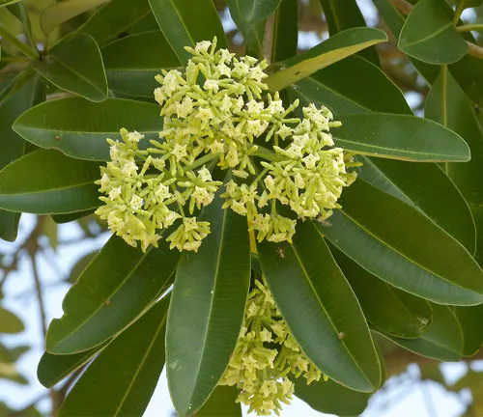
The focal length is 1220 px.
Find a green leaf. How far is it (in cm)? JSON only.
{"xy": [207, 309], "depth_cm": 59.4}
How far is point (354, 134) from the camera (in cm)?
60.9
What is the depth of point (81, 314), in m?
0.614
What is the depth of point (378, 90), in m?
0.669
